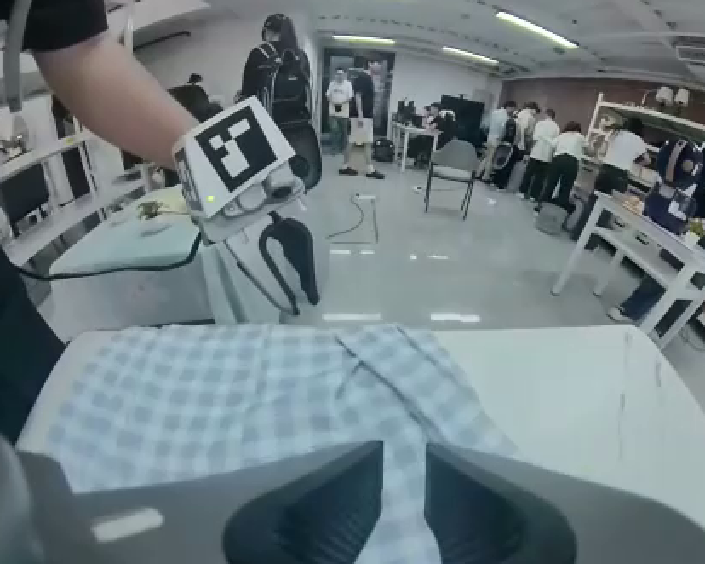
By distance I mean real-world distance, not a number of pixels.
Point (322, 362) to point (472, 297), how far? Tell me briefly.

Looks like 153.4 centimeters.

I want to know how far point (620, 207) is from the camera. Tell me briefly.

Maybe 93.6 centimeters.

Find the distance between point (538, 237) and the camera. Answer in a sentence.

Its depth is about 238.8 centimeters.

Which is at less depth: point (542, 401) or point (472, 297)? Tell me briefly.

point (542, 401)

